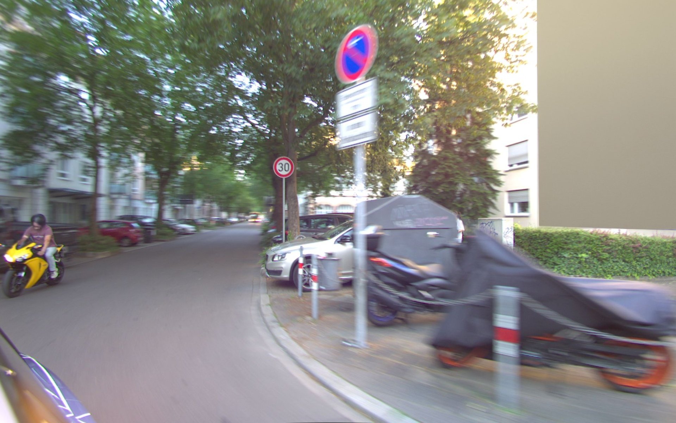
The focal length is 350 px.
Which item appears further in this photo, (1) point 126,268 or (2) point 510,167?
(2) point 510,167

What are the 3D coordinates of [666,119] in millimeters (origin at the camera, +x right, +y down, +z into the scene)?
(13911, -3689, 14651)

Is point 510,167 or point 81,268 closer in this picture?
point 81,268

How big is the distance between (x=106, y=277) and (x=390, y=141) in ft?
30.9

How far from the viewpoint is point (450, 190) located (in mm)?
18732

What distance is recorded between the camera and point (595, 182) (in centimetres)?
1609

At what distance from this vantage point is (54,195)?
25.0 meters

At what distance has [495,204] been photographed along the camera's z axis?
66.6 ft

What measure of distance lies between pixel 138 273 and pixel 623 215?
1874 centimetres

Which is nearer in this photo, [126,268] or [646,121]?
[126,268]

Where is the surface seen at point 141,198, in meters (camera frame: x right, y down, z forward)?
(-21.27, -1.27, 39.07)

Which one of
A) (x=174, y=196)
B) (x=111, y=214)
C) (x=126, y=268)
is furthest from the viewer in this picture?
(x=174, y=196)

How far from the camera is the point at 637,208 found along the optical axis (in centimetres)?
1438

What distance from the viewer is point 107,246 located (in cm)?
1633

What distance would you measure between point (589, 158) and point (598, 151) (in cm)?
55

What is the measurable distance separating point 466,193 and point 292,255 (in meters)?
17.2

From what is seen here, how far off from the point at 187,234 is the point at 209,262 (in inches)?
868

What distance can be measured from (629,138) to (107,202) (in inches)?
1412

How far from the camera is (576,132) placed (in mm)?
17229

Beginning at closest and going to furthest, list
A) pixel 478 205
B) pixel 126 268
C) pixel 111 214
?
pixel 126 268, pixel 478 205, pixel 111 214

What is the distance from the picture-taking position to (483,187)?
19.5m

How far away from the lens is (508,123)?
8.50 metres

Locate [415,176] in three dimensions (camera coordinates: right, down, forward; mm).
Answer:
(4882, -1965, 20752)
